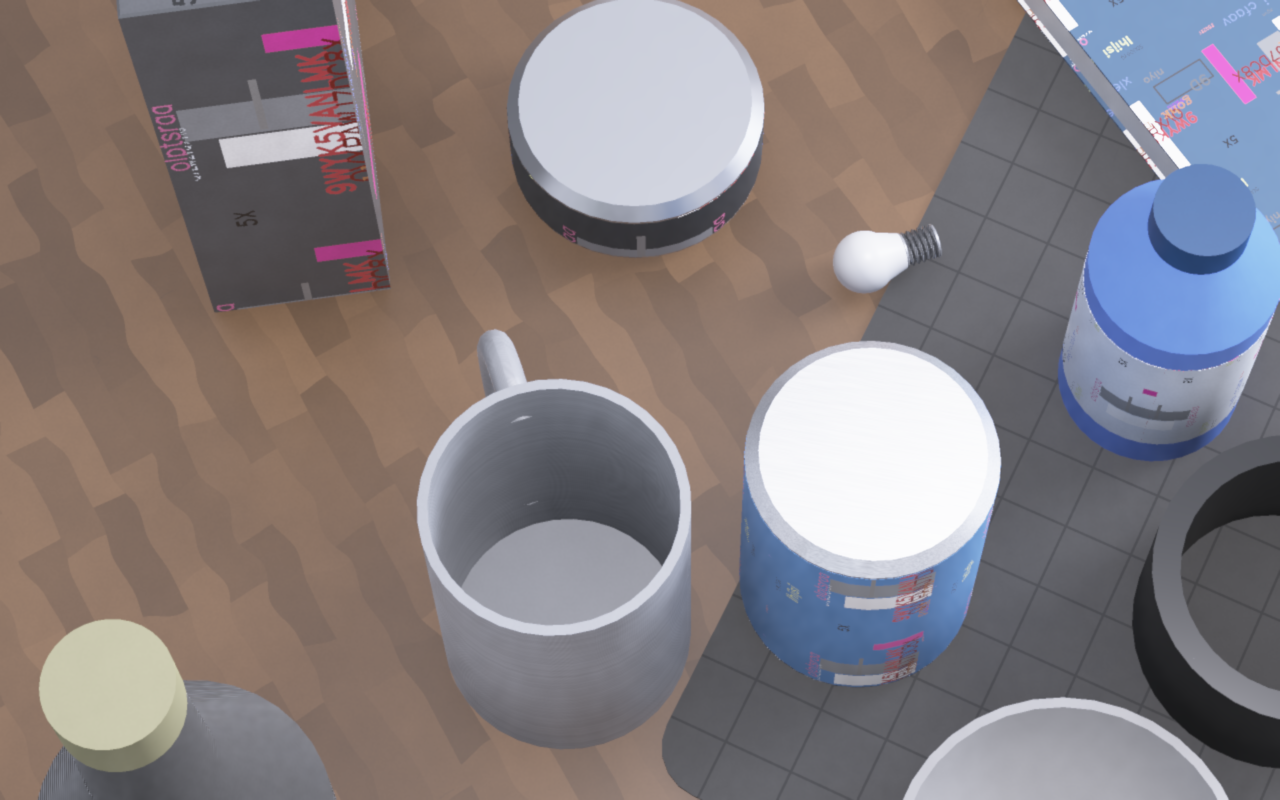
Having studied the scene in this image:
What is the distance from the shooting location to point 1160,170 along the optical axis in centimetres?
108.1

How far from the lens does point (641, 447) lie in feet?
3.12

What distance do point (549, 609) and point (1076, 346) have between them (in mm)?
186

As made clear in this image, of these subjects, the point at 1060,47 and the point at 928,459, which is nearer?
the point at 928,459

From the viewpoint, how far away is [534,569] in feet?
3.37

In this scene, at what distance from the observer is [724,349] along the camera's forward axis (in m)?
1.06

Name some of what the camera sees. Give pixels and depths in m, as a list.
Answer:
- bottle (1169, 314): 0.957 m
- can (865, 511): 0.920 m

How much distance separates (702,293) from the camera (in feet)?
3.51

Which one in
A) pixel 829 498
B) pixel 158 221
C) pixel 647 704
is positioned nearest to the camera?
pixel 829 498

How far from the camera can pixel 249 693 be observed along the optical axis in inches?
32.29

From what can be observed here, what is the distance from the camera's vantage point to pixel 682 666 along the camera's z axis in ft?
3.32

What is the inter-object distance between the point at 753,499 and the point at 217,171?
0.20m

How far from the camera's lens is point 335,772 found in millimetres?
1007

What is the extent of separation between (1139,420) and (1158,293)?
0.07 meters

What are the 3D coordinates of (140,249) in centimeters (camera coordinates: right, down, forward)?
(-16.8, -5.0, 107.8)

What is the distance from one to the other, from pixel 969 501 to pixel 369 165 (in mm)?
232

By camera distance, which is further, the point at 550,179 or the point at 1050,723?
the point at 550,179

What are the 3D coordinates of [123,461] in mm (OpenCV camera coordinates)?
(-168, 20, 1049)
